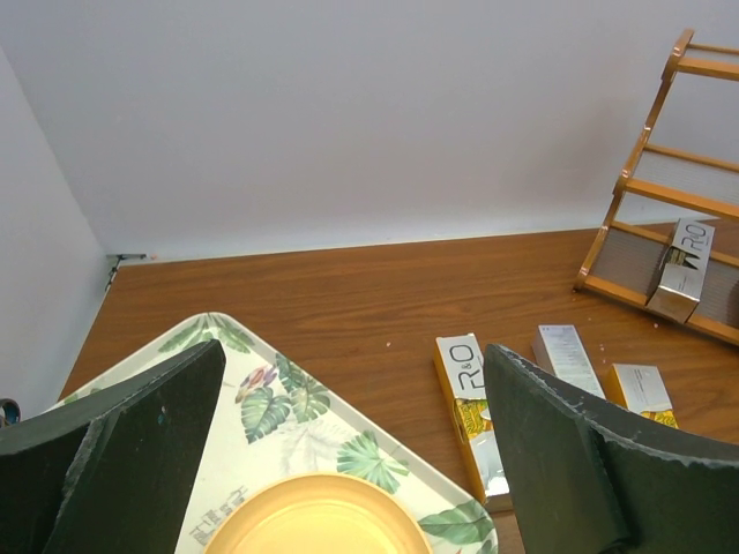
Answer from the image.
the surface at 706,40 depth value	61.5 cm
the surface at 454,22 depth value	56.2 cm
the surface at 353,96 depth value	60.7 cm
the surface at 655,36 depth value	60.4 cm
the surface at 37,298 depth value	54.9 cm
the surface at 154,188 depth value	65.7 cm
